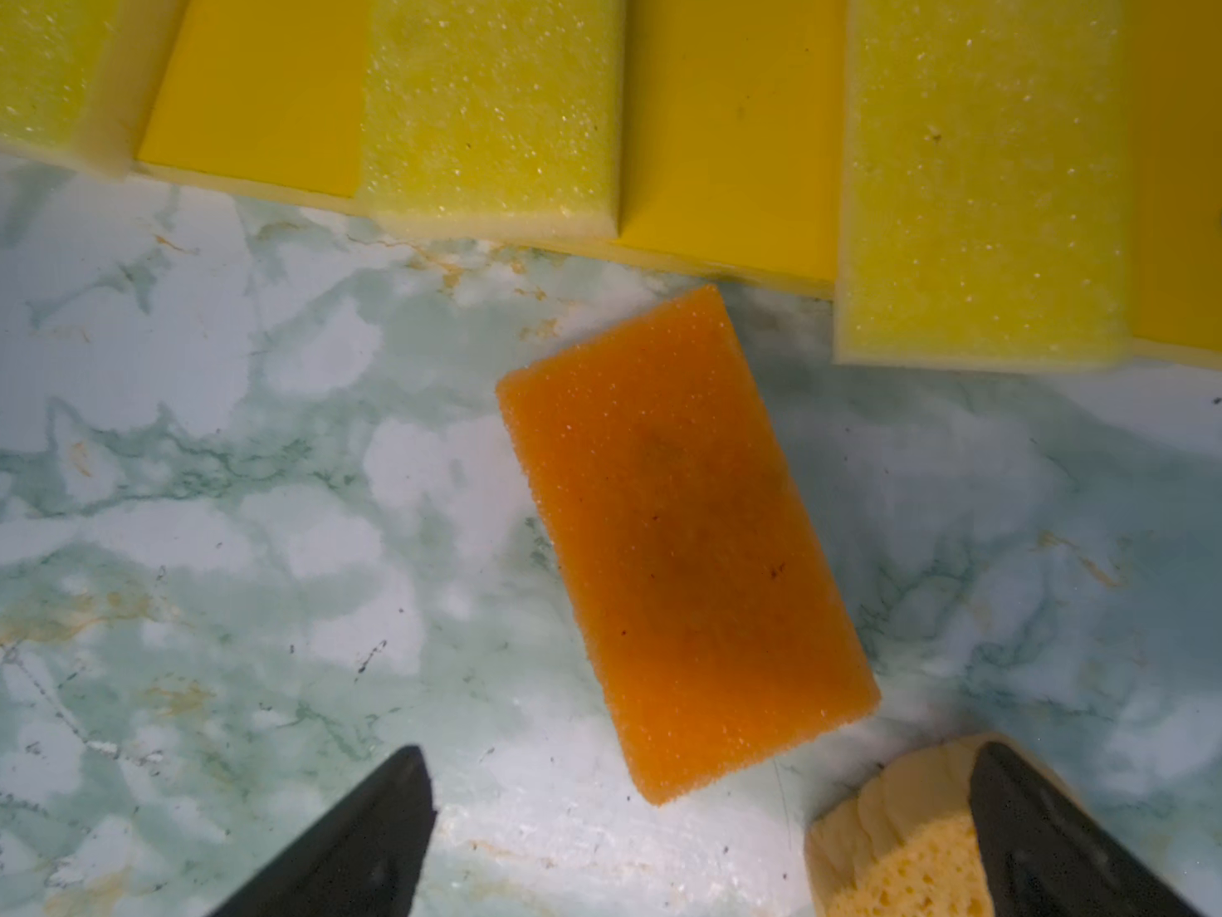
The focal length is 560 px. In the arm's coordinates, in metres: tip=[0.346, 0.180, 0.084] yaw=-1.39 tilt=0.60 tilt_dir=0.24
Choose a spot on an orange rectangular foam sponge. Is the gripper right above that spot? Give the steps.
Orange rectangular foam sponge: pixel (707, 606)
Spot straight below the gripper: (693, 691)
Gap right in the picture ~ 0.004 m
Gap up in the picture ~ 0.021 m
Picture right, in the arm's axes = (cos(yaw), sin(yaw)) = (cos(-1.39), sin(-1.39)) = (0.180, -0.984)
Picture up, in the arm's axes = (-sin(yaw), cos(yaw)) = (0.984, 0.180)
Move = gap right * picture right + gap up * picture up = 0.004 * (0.180, -0.984) + 0.021 * (0.984, 0.180) = (0.021, 0.000) m
Goal = tip + move = (0.346, 0.180) + (0.021, 0.000) = (0.367, 0.180) m
Distance to move = sqrt(0.021**2 + 0.000**2) = 0.021 m
Lined up (within 0.02 m)? 0.021 >= 0.02, so no
